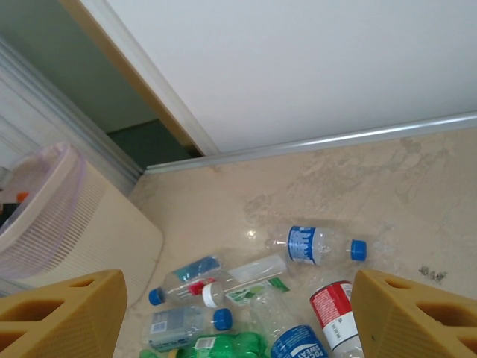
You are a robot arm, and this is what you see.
Input: Quick one: tapping the blue Pocari bottle at (322, 246) to move it nearer the green bottle at (247, 344). left or right side, as seen in the image?
Output: Right.
Input: With the origin at the blue cap at (222, 316) and x increasing to the right in the image, is the blue Pocari bottle at (322, 246)'s x coordinate negative or positive?
Output: Positive.
Input: Suppose the picture is drawn on a screen starting at its top row. Which shows up first, the blue Pocari bottle at (322, 246) or the green bottle at (247, 344)?
Output: The blue Pocari bottle.
Input: After rotating the image 180 degrees, would the blue Pocari bottle at (322, 246) be shown lower than the green bottle at (247, 344)?
Output: Yes.
